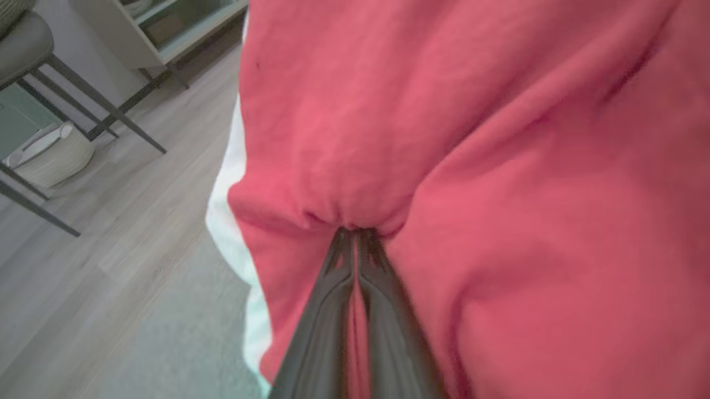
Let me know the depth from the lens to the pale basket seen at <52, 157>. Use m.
1.116 m from the camera.
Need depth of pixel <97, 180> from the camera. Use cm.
It's about 111.3 cm away.
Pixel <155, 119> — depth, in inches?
It's 51.0 in away.
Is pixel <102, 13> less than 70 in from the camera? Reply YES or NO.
YES
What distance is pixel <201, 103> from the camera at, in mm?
1248 mm, roughly.
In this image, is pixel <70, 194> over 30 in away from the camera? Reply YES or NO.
YES
